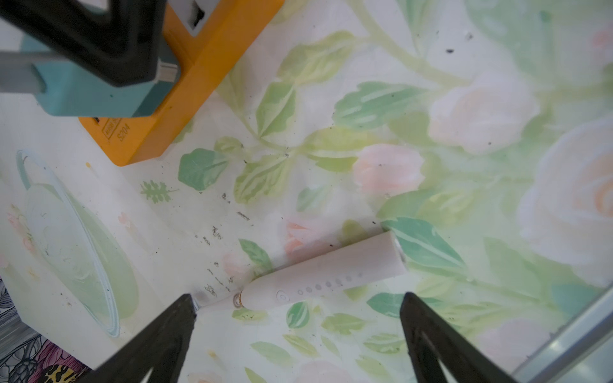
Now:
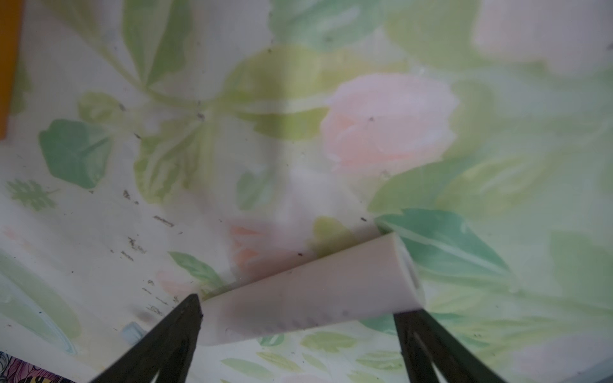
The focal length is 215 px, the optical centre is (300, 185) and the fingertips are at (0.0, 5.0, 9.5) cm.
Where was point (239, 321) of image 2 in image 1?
[288, 285]
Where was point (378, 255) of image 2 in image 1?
[381, 243]
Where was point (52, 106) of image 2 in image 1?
[199, 141]
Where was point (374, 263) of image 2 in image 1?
[379, 246]
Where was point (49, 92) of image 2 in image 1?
[201, 133]
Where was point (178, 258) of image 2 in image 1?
[244, 244]
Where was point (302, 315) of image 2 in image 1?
[333, 278]
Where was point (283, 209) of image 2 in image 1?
[325, 212]
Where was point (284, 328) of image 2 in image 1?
[319, 288]
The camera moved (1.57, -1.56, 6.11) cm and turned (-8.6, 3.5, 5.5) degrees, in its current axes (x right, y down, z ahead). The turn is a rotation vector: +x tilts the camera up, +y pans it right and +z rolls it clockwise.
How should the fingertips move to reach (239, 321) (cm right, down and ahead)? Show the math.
In image 1: (288, 285)
Lens distortion: small
Corrected for the turn = (288, 285) rotated by (8.6, -3.5, -5.5) degrees = (283, 250)
Disparity in y = 250 − 321 = -71 px
Pixels from centre = 250 − 185 = 65 px
Depth = (focal length × move down − pixels from centre × move ahead) ÷ disparity = (215 × (-1.56) − 65 × 6.11) ÷ (-71) = (-335.4 − 397.15) ÷ (-71) = -732.55 ÷ (-71) = 10.3 cm
Right of the camera ≈ -2.9 cm
Down from the camera ≈ 6.1 cm
From the fingertips = (right, down, depth) − fingertips = (-2.9, 6.1, 10.3) − (0.0, 5.0, 9.5) = (-2.9, 1.1, 0.8) cm
Would the fingertips close on that exact spot? maybe
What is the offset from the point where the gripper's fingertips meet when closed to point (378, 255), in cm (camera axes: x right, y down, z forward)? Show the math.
In image 1: (381, 243)
Lens distortion: small
Corrected for the turn = (381, 243) rotated by (8.6, -3.5, -5.5) degrees = (368, 202)
Disparity in y = 202 − 255 = -53 px
Pixels from centre = 202 − 185 = 17 px
Depth = (focal length × move down − pixels from centre × move ahead) ÷ disparity = (215 × (-1.56) − 17 × 6.11) ÷ (-53) = (-335.4 − 103.87) ÷ (-53) = -439.27 ÷ (-53) = 8.3 cm
Right of the camera ≈ 3.0 cm
Down from the camera ≈ 2.5 cm
From the fingertips = (right, down, depth) − fingertips = (3.0, 2.5, 8.3) − (0.0, 5.0, 9.5) = (3.0, -2.5, -1.2) cm
Would the fingertips close on that exact spot? no
